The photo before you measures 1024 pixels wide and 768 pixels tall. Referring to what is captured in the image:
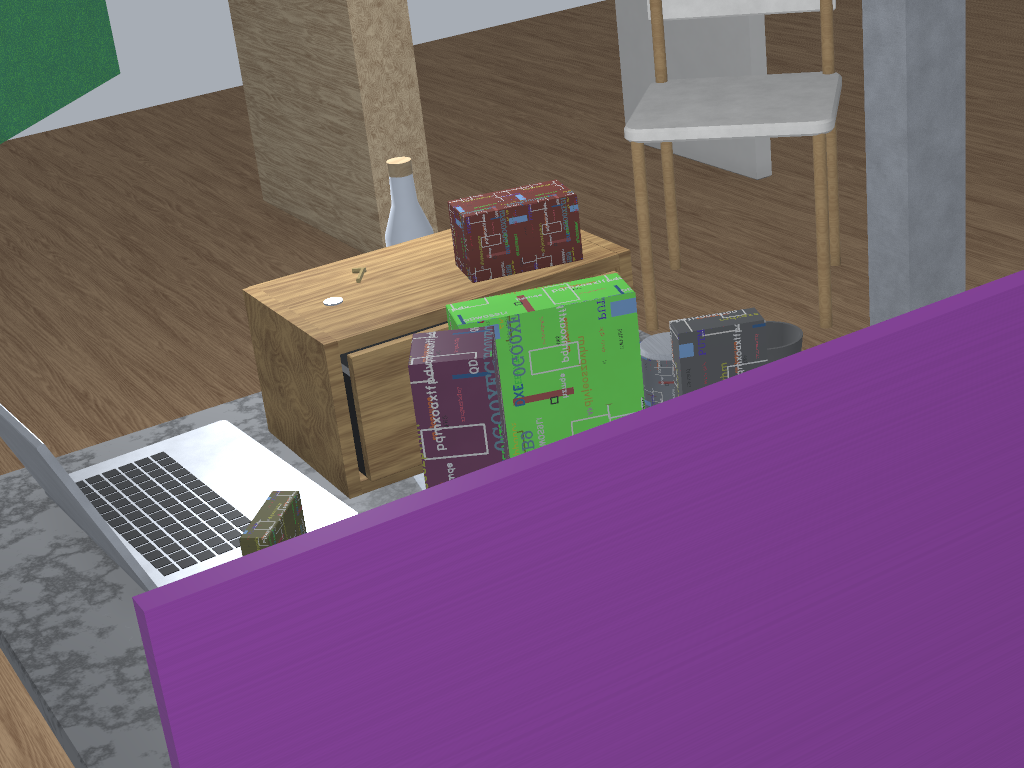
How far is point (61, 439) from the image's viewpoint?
11.492ft

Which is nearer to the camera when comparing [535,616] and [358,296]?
[535,616]

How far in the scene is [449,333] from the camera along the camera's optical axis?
141.2 cm

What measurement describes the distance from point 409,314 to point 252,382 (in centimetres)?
202.8

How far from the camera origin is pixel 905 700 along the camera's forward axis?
1.274 meters

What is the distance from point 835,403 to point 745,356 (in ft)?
1.478

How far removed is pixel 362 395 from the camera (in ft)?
5.493

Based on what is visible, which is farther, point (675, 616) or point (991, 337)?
point (991, 337)

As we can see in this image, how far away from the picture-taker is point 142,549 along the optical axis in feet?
5.380

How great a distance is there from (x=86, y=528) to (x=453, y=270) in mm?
472

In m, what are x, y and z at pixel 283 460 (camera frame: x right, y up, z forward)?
(-0.246, -0.082, 1.793)

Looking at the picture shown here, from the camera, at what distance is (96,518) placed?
1495mm

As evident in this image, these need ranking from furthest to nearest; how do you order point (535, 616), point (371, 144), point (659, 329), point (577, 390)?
1. point (371, 144)
2. point (659, 329)
3. point (577, 390)
4. point (535, 616)

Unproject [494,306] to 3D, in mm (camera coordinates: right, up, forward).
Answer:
(-16, 72, 1554)

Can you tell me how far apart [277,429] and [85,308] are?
252.5 centimetres

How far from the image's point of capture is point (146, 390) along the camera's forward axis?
3697 mm

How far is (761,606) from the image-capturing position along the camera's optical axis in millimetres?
1162

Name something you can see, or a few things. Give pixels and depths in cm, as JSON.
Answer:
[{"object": "box", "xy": [515, 230], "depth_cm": 175.6}]
